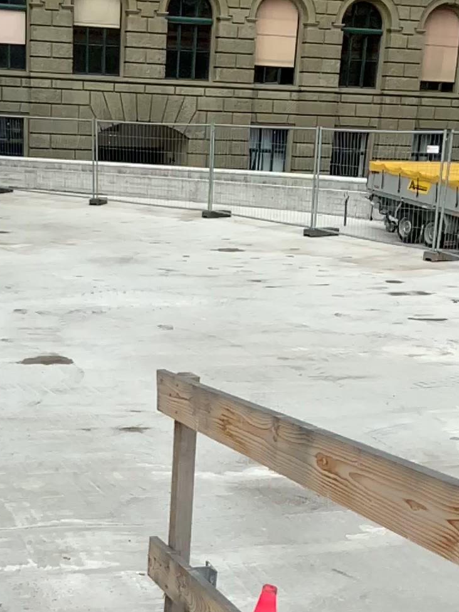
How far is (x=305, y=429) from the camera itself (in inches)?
80.2

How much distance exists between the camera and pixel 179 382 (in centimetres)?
282

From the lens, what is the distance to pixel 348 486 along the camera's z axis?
1.84 metres

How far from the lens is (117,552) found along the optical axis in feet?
14.1

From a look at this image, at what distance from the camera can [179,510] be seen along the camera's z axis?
9.81 feet
